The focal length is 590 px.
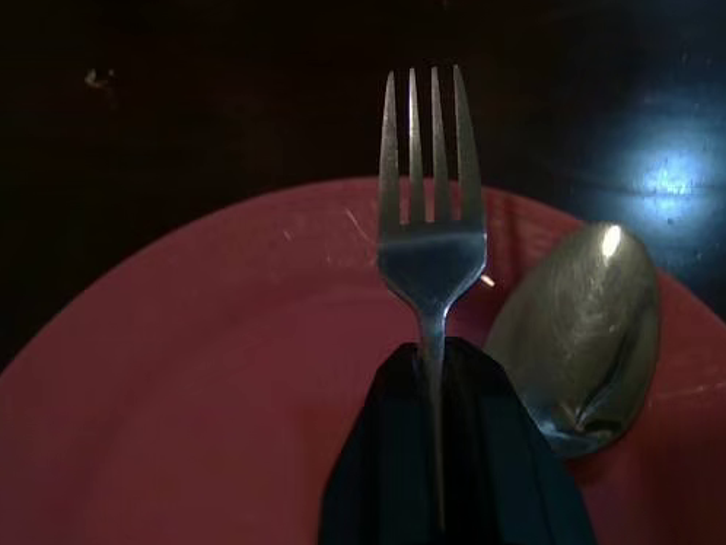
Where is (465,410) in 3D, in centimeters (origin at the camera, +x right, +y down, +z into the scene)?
(1.4, 1.9, 8.1)

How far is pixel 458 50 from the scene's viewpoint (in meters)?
0.22

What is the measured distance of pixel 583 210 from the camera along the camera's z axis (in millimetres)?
183

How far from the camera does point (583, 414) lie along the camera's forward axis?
12.1 centimetres

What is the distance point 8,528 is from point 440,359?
0.10 metres

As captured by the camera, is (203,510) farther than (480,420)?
Yes

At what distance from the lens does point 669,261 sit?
0.550 ft

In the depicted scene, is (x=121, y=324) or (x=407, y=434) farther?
(x=121, y=324)

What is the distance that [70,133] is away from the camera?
0.22 metres

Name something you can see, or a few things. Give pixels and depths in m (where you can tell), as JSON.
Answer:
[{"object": "silver fork", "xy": [429, 217]}, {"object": "spoon", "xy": [580, 332], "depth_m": 0.121}]

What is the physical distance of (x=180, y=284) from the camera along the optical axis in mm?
155

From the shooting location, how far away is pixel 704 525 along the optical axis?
0.386ft

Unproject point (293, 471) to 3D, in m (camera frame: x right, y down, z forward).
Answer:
(-0.017, 0.048, 0.141)

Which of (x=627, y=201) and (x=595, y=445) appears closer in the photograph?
(x=595, y=445)

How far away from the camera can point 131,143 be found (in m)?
0.21

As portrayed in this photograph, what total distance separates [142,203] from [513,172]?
0.12 meters

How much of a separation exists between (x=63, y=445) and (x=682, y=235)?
0.578ft

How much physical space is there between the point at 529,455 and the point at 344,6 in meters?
0.22
